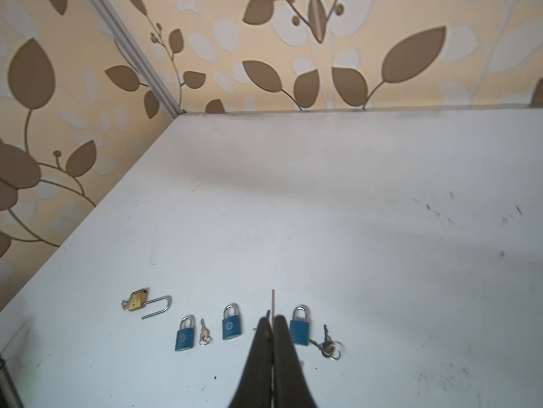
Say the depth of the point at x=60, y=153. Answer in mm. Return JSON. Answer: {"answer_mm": 628}
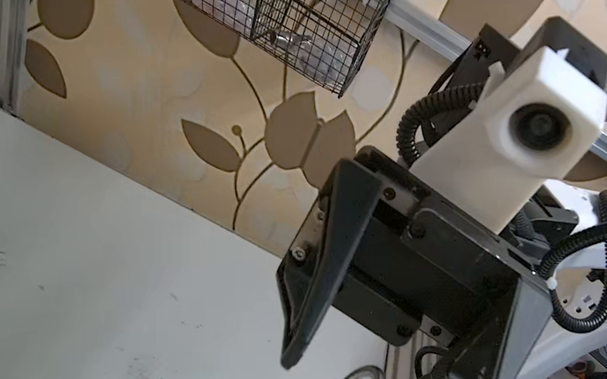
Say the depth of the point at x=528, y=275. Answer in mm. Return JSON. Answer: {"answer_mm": 188}
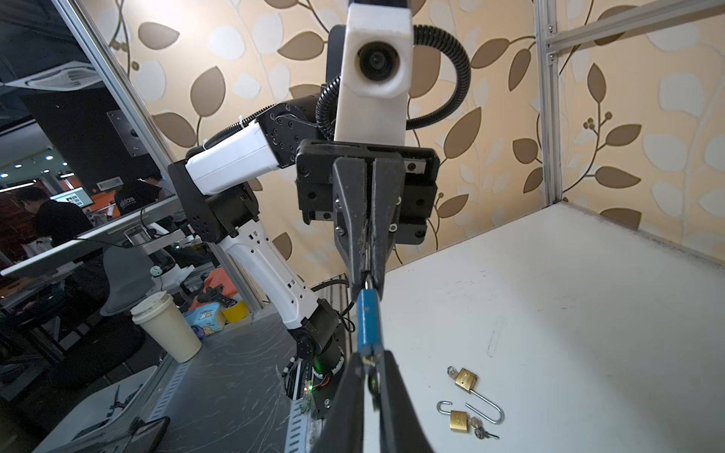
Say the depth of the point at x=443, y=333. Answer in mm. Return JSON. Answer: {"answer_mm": 530}
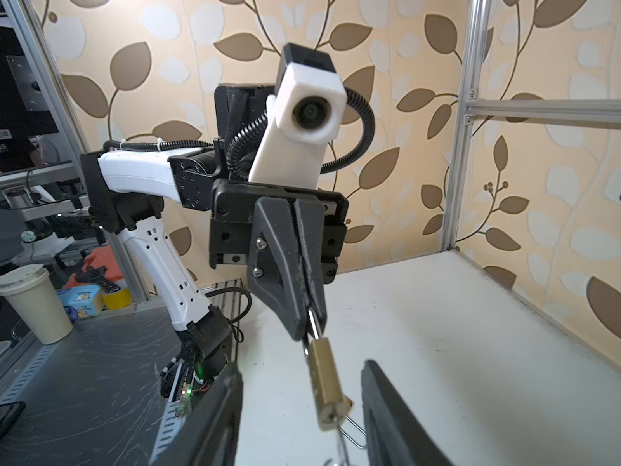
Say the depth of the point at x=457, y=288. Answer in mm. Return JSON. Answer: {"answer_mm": 728}
